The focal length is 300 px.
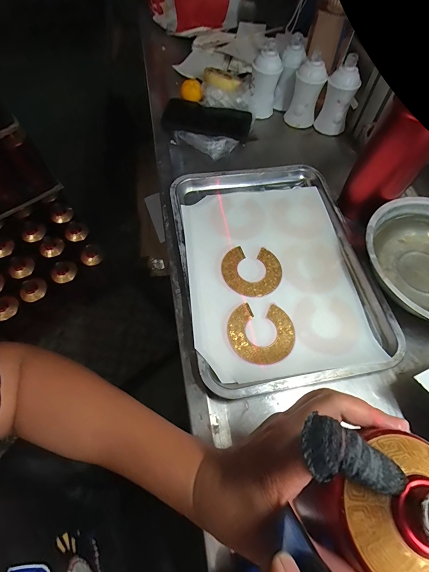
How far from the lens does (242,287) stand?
0.412 metres

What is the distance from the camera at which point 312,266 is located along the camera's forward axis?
436 mm

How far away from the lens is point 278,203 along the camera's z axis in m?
0.486

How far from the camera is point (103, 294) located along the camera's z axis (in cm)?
103.0

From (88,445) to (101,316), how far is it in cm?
85.8

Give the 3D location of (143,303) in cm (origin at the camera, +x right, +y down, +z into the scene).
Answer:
(-25.9, 6.3, 109.5)

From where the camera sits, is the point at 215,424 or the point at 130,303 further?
the point at 130,303

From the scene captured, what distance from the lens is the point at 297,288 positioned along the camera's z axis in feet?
1.372

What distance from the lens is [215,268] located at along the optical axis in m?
0.416

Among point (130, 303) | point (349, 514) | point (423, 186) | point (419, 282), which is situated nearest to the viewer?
point (349, 514)

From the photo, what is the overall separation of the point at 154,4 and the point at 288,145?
19.78 inches

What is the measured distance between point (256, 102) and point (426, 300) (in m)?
0.454

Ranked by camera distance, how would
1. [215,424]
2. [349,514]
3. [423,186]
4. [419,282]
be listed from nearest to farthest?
1. [349,514]
2. [215,424]
3. [419,282]
4. [423,186]

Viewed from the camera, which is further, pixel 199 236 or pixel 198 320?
pixel 199 236

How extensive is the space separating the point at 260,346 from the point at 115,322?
32.32 inches

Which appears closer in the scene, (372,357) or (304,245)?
(372,357)

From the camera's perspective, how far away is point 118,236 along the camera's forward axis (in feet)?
3.738

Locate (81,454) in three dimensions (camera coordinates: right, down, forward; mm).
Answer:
(-113, 143, 254)

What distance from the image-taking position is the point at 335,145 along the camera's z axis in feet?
1.941

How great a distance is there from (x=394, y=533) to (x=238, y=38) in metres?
0.892

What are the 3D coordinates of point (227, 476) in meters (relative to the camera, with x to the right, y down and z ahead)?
(0.009, 0.131, 0.206)

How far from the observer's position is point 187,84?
1.939 ft

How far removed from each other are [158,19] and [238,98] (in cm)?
42.2
